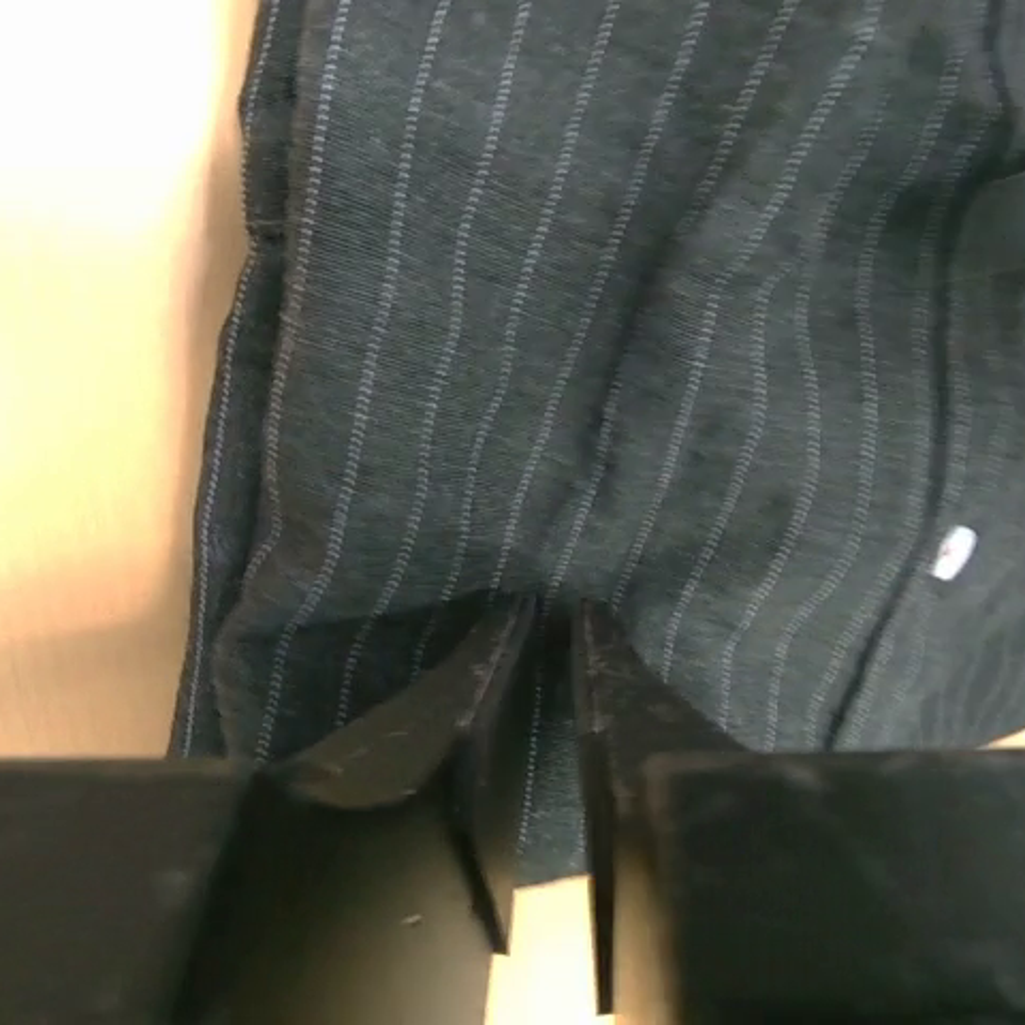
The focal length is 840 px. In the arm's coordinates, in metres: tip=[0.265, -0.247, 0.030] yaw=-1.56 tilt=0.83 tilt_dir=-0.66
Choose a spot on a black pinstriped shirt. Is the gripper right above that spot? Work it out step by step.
Black pinstriped shirt: pixel (643, 321)
Going straight down, the gripper lands at: (549, 614)
Offset right in the picture ≈ 0.017 m
Offset up in the picture ≈ 0.051 m
Picture right, in the arm's axes = (cos(yaw), sin(yaw)) = (cos(-1.56), sin(-1.56)) = (0.011, -1.000)
Picture up, in the arm's axes = (-sin(yaw), cos(yaw)) = (1.000, 0.011)
Move = offset right × picture right + offset up × picture up = 0.017 × (0.011, -1.000) + 0.051 × (1.000, 0.011) = (0.051, -0.016) m
New position = tip + move = (0.265, -0.247) + (0.051, -0.016) = (0.316, -0.263) m
Distance to move = √(0.051² + (-0.016)²) = 0.053 m
Lined up (within 0.02 m)? 0.053 ≥ 0.02, so no
